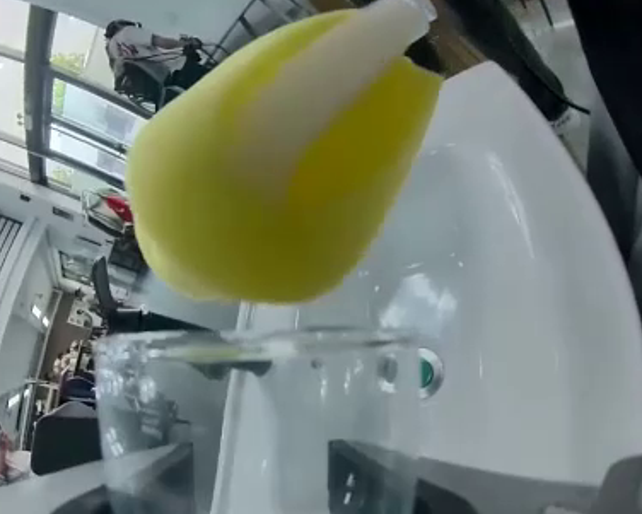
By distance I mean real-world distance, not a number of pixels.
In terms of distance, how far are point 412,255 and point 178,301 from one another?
2.310 m

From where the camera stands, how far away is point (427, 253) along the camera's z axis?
0.327m

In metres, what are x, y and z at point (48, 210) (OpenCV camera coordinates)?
(-4.872, -1.213, 3.224)

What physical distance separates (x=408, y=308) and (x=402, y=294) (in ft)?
0.064

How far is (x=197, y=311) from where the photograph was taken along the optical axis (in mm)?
1729

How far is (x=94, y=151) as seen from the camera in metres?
2.840

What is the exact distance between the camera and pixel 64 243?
4027mm

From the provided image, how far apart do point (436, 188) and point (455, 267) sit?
3.75 inches

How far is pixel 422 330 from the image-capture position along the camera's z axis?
1.004 ft

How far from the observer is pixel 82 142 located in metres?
2.668

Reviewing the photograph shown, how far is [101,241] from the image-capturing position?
420.2 centimetres

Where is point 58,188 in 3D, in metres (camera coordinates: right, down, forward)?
(-4.479, -1.554, 3.200)

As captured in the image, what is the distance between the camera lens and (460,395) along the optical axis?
9.40 inches

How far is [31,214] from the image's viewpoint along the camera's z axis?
3.171 m

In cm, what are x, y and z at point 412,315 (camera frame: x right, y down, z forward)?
(11.6, 6.9, 32.1)
